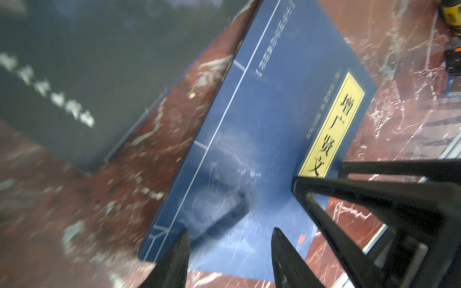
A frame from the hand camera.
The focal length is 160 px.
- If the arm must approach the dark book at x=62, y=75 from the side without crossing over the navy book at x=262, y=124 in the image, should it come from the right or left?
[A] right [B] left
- B
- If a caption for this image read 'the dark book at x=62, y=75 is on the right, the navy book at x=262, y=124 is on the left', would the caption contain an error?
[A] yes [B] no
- A
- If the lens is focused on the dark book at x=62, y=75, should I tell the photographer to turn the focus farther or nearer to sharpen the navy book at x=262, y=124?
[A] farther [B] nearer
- A
